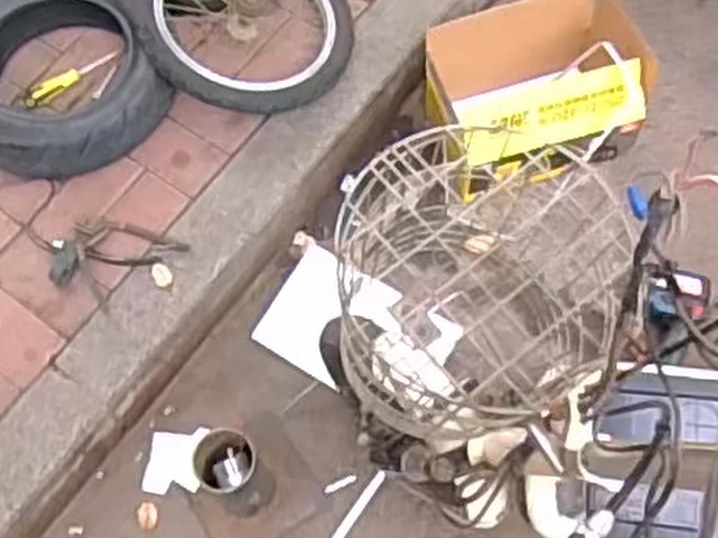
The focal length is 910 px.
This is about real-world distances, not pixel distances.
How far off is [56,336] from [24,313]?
68 mm

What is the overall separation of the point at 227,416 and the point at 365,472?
24.0cm

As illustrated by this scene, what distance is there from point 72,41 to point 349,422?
0.850 metres

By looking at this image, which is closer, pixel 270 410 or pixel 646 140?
pixel 270 410

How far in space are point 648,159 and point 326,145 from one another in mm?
572

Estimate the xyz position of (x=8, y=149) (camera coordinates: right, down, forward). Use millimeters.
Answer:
(-550, -188, 1401)

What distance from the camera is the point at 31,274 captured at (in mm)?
1425

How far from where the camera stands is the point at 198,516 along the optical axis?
1400 millimetres

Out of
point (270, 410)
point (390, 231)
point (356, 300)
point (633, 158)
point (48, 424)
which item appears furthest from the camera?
point (633, 158)

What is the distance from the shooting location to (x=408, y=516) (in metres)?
1.387

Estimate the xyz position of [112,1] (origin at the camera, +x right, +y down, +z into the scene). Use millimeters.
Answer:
(-419, -455, 1518)

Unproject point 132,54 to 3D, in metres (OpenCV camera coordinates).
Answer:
(-0.374, -0.354, 1.474)

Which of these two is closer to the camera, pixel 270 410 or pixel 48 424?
pixel 48 424

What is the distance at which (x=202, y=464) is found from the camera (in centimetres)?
128.4

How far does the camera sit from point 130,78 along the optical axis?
1.457 m

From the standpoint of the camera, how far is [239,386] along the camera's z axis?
4.920ft

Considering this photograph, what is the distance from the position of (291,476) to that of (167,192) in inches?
19.47

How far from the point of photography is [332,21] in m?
1.557

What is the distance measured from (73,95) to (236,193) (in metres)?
0.360

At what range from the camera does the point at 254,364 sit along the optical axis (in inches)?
59.42

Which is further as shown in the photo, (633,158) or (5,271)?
(633,158)

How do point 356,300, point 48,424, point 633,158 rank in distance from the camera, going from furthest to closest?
point 633,158 → point 48,424 → point 356,300

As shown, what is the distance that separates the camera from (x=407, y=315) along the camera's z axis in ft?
3.250
